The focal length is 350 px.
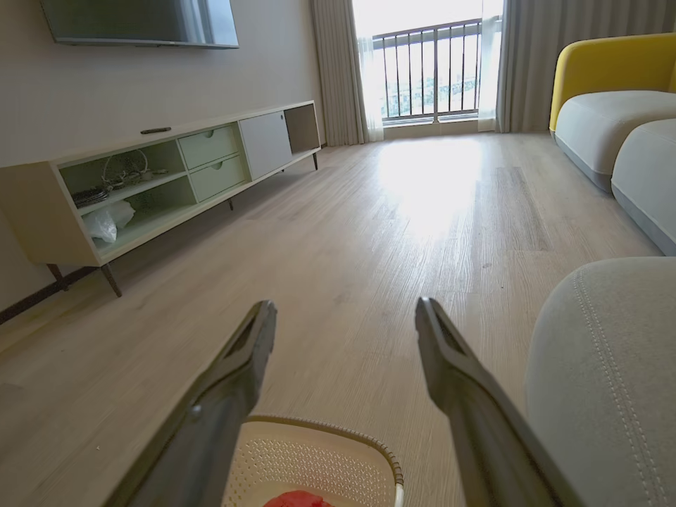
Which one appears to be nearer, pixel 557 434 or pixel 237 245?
pixel 557 434

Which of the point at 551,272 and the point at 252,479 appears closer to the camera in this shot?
the point at 252,479

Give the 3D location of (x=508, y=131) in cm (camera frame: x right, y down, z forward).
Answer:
(148.9, -106.2, 302.1)

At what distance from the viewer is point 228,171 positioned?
1732 millimetres

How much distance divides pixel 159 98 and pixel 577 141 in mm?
2105

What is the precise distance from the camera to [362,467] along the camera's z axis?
0.458 metres

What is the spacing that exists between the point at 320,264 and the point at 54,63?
4.117 ft

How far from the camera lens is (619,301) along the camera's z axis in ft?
1.177

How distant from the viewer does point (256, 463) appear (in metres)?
0.527

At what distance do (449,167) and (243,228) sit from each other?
51.97 inches

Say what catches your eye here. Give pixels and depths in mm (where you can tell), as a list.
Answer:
- clothing (296, 499)
- wall-mounted screen (140, 20): 1515 mm
- basket (315, 458): 492 mm

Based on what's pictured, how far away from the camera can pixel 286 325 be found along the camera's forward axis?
0.974 meters

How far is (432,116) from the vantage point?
10.927 ft

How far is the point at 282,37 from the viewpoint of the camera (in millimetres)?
2725

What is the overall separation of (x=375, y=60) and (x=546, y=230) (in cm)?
266.7

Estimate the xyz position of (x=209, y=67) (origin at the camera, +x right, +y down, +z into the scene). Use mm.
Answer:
(-750, -1084, 2041)

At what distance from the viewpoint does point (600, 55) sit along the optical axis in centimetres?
200.4

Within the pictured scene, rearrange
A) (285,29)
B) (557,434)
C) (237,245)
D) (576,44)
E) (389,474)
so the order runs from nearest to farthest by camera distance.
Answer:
1. (557,434)
2. (389,474)
3. (237,245)
4. (576,44)
5. (285,29)
